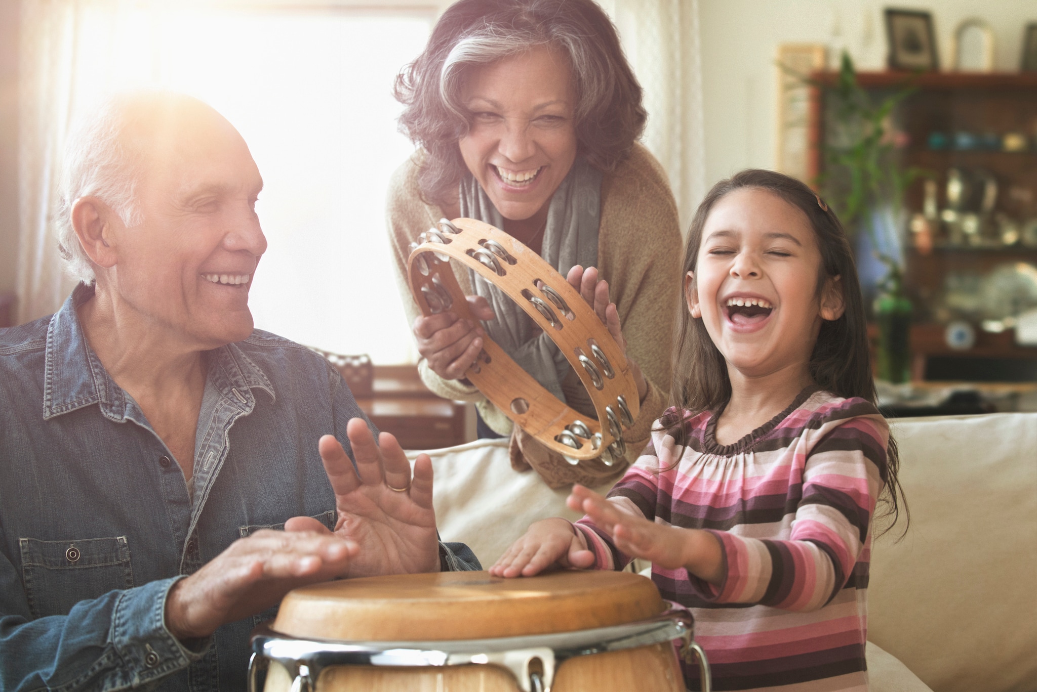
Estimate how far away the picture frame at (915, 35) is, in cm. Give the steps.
Opposite edges: (911, 10), (911, 69)
Real size ~ 30.2 cm
Size in pixels = 69 - 10 = 59 px
Focal length ~ 880 px
Distance = focal length * real size / size in pixels = 880 * 30.2 / 59 = 450.4 cm
